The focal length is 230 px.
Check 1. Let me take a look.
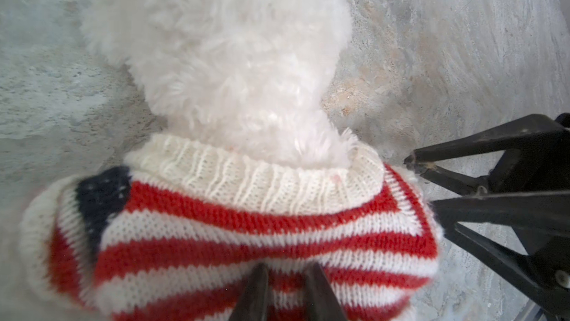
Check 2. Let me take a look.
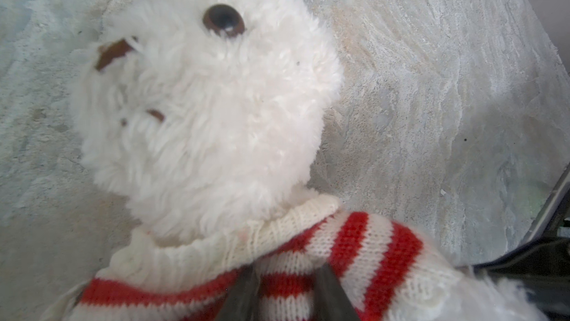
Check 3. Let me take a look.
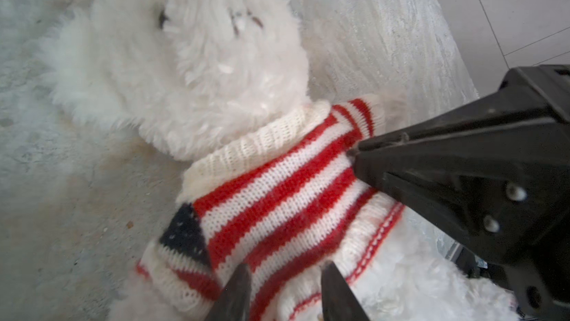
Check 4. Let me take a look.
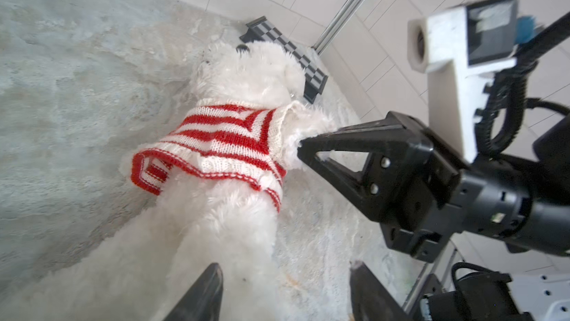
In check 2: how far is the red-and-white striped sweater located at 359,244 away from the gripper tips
3.5 cm
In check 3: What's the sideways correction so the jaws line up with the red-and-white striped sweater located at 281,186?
0.1 cm to the left
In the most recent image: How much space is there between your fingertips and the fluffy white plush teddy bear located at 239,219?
6.2 cm
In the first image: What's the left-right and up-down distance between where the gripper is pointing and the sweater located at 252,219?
1.1 cm to the left; 2.7 cm up
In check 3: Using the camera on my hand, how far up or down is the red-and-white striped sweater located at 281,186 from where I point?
2.3 cm up
